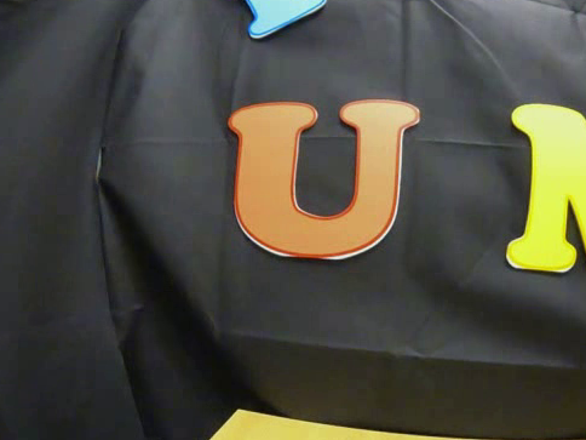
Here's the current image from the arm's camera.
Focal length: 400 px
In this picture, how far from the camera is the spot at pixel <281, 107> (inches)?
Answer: Its depth is about 22.8 in.
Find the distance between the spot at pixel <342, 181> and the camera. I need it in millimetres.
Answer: Depth: 540 mm.
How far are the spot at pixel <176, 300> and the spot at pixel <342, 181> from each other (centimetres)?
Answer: Around 32.9 cm, point to point.
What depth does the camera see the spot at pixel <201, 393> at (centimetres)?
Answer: 59.3 cm or so.
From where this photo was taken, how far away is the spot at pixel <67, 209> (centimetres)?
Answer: 54.1 cm from the camera.
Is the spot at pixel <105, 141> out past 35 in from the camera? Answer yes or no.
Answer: no
